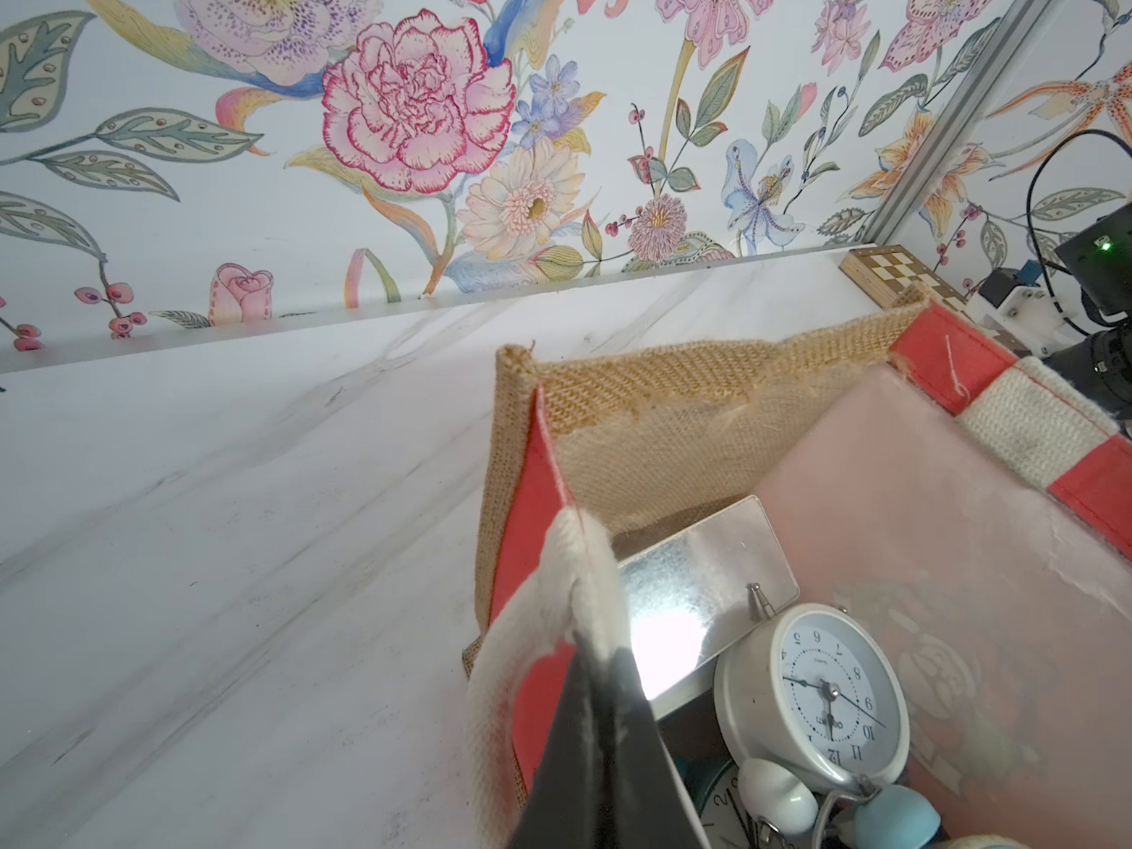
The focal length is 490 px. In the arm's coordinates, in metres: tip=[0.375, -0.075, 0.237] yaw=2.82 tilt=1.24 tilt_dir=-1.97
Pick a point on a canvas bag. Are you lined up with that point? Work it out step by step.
Canvas bag: pixel (647, 434)
Where the gripper would land, going straight down: (513, 814)
Offset right in the picture ≈ 0.022 m
Offset up in the picture ≈ 0.088 m
Picture right, in the arm's axes = (cos(yaw), sin(yaw)) = (cos(2.82), sin(2.82)) = (-0.949, 0.316)
Picture up, in the arm's axes = (-sin(yaw), cos(yaw)) = (-0.316, -0.949)
Move = offset right · picture right + offset up · picture up = 0.022 · (-0.949, 0.316) + 0.088 · (-0.316, -0.949) = (-0.049, -0.077) m
Target = tip + move = (0.375, -0.075) + (-0.049, -0.077) = (0.326, -0.152) m
Distance to move = √((-0.049)² + (-0.077)²) = 0.091 m
Lined up (within 0.02 m)? 0.091 ≥ 0.02, so no
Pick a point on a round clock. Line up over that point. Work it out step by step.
Round clock: pixel (807, 690)
Where the gripper would land, going straight down: (513, 814)
Offset right in the picture ≈ 0.114 m
Offset up in the picture ≈ 0.033 m
Picture right, in the arm's axes = (cos(yaw), sin(yaw)) = (cos(2.82), sin(2.82)) = (-0.949, 0.316)
Picture up, in the arm's axes = (-sin(yaw), cos(yaw)) = (-0.316, -0.949)
Move = offset right · picture right + offset up · picture up = 0.114 · (-0.949, 0.316) + 0.033 · (-0.316, -0.949) = (-0.119, 0.005) m
Target = tip + move = (0.375, -0.075) + (-0.119, 0.005) = (0.256, -0.070) m
Distance to move = √((-0.119)² + 0.005²) = 0.119 m
Already lined up (within 0.02 m)? 0.119 ≥ 0.02, so no
